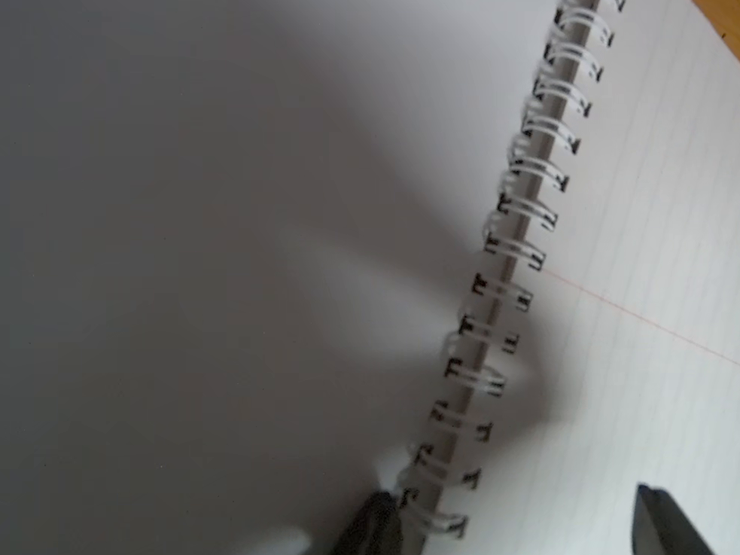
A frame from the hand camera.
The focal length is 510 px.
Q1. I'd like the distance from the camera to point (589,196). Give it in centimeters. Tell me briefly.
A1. From where the picture was taken, point (589,196) is about 11 centimeters away.

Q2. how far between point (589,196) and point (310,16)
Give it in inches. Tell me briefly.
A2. Straight-line distance, point (589,196) to point (310,16): 3 inches.

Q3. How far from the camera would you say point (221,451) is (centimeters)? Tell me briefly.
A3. The distance from the camera to point (221,451) is 9 centimeters.

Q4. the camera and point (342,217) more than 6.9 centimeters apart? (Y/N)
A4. Y

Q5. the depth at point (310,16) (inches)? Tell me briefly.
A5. From where the picture was taken, point (310,16) is about 3 inches away.

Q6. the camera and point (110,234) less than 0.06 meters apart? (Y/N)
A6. N

